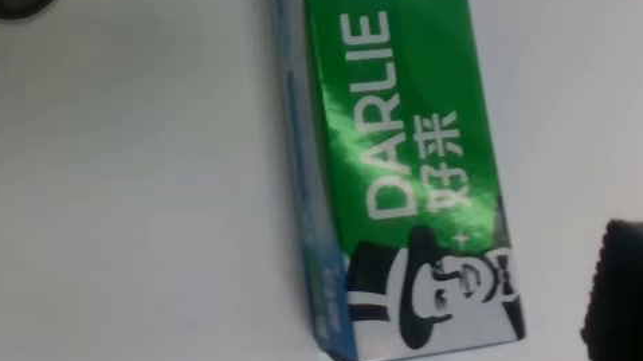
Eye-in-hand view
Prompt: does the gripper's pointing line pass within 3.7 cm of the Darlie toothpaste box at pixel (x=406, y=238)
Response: No

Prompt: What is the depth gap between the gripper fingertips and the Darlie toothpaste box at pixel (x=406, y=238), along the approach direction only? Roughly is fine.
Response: 11 cm

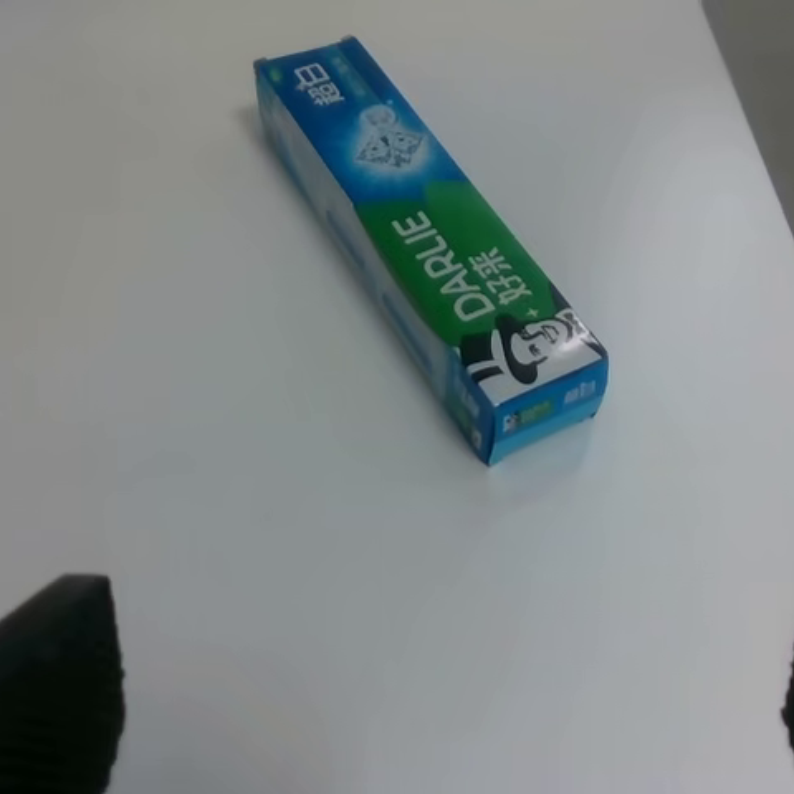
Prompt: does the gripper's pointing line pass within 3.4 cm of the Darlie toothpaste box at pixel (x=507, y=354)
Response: No

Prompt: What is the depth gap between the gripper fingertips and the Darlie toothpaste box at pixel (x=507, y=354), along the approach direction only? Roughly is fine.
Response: 28 cm

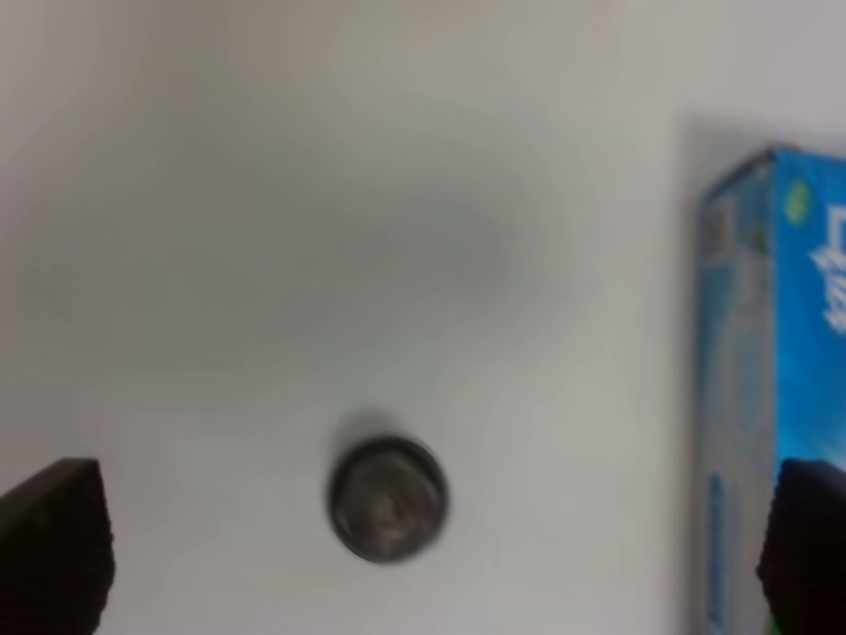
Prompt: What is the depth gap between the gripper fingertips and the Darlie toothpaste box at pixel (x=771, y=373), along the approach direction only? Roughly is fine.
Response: 7 cm

